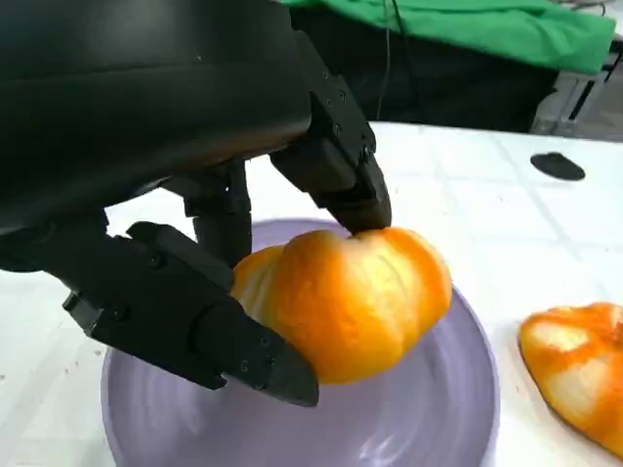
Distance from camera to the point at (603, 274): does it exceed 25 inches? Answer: no
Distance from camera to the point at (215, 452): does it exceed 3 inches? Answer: yes
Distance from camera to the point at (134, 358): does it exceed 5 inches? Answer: yes
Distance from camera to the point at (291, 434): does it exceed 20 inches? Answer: no
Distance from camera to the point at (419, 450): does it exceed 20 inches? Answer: no
